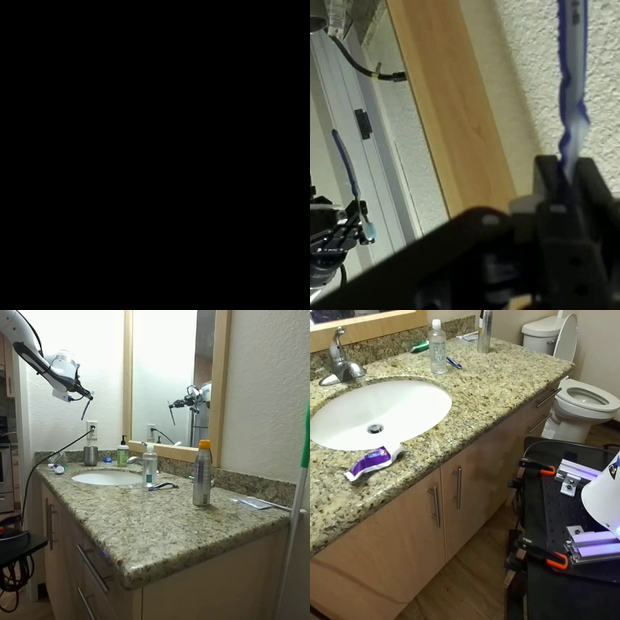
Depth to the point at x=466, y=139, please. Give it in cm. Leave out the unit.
44.0
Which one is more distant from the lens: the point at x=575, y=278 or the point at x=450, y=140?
point at x=450, y=140
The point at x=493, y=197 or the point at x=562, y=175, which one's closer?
point at x=562, y=175
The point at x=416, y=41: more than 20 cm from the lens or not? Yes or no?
Yes.
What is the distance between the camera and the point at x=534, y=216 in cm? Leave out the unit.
12.5
